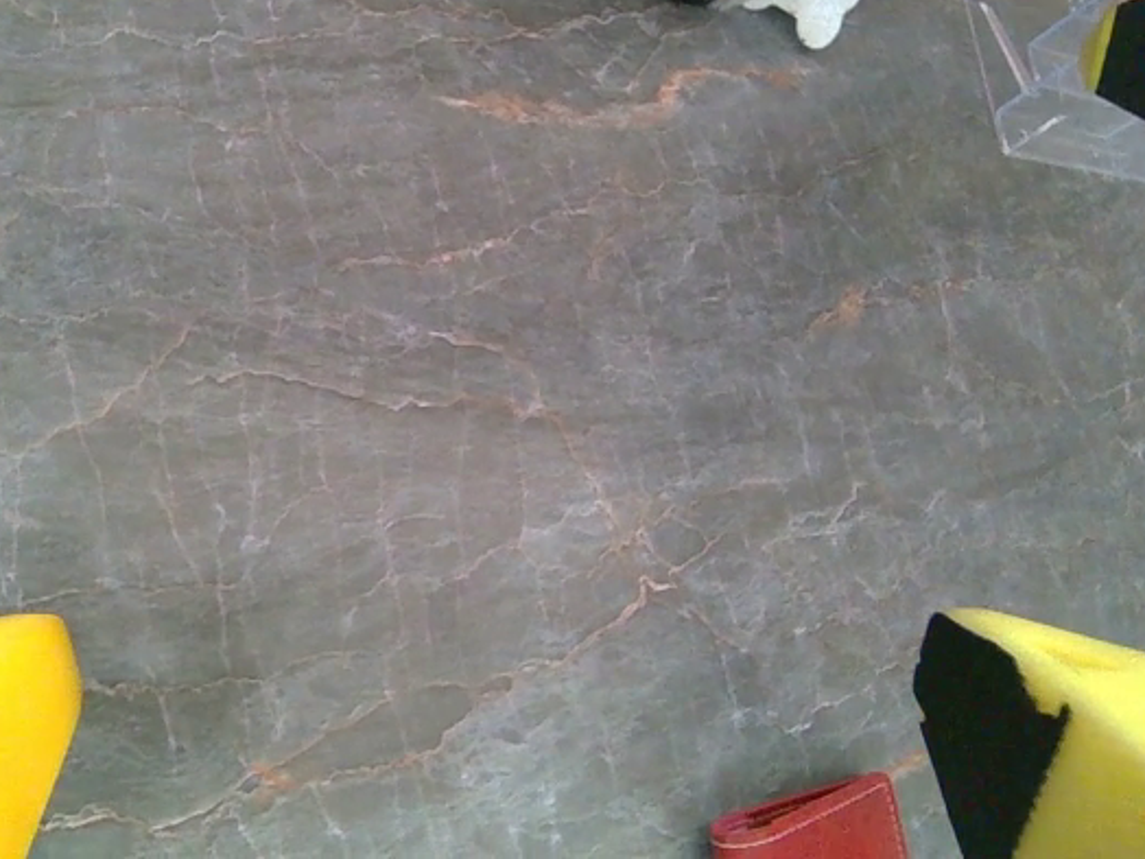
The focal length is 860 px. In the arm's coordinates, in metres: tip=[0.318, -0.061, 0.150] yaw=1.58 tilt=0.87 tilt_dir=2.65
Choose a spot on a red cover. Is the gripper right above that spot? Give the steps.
Red cover: pixel (844, 820)
Spot straight below the gripper: (216, 618)
Offset right in the picture: about 0.194 m
Offset up in the picture: about -0.064 m
Picture right, in the arm's axes = (cos(yaw), sin(yaw)) = (cos(1.58), sin(1.58)) = (-0.009, 1.000)
Picture up, in the arm's axes = (-sin(yaw), cos(yaw)) = (-1.000, -0.009)
Move = offset right * picture right + offset up * picture up = 0.194 * (-0.009, 1.000) + (-0.064) * (-1.000, -0.009) = (0.062, 0.195) m
Target = tip + move = (0.318, -0.061) + (0.062, 0.195) = (0.380, 0.134) m
Length of the move = sqrt(0.062^2 + 0.195^2) = 0.205 m
Lined up (within 0.02 m)? 0.205 >= 0.02, so no
